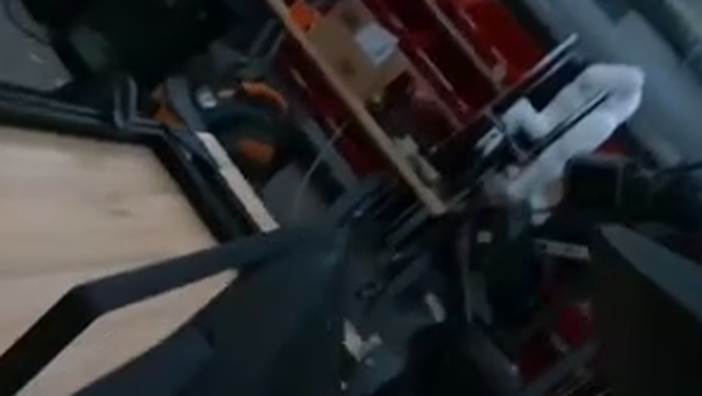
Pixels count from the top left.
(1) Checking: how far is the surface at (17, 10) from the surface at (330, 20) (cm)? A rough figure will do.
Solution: I get 122 cm.
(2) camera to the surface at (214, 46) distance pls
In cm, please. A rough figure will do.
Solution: The surface at (214, 46) sits about 321 cm away.
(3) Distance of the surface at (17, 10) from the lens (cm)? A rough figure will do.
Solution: About 302 cm.
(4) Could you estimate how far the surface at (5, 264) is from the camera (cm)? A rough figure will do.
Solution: Somewhere near 51 cm.
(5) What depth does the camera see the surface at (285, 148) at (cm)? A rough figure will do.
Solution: Looks like 251 cm.
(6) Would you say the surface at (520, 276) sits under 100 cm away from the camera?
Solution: yes
